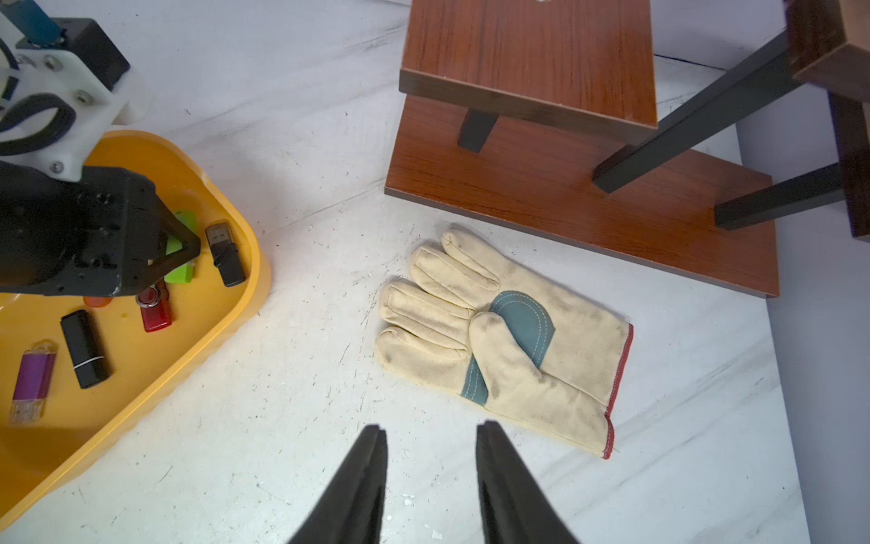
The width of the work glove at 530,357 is 13 centimetres.
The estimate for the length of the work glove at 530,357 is 25 centimetres.
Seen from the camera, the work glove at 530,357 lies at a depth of 30 centimetres.
